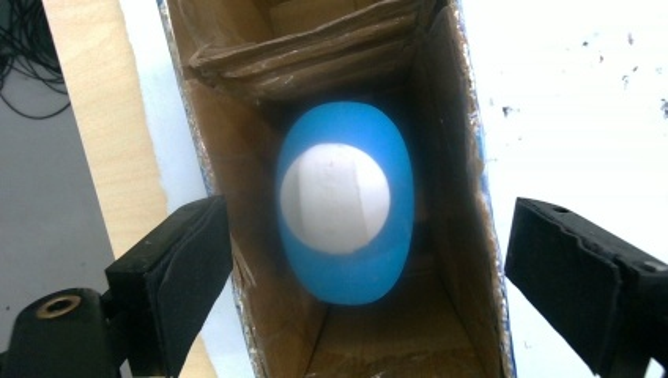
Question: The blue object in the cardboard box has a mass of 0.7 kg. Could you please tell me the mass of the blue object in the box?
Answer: The blue object has a mass of 0.7 kg.

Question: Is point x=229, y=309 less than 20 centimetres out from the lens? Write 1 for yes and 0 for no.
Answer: 0

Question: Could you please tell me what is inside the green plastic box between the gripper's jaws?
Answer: The box is actually brown cardboard rather than green plastic, and it holds a rounded blue object with a white circle on it.

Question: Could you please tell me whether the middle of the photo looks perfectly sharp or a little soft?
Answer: A little soft

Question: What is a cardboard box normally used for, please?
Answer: Storing or carrying things

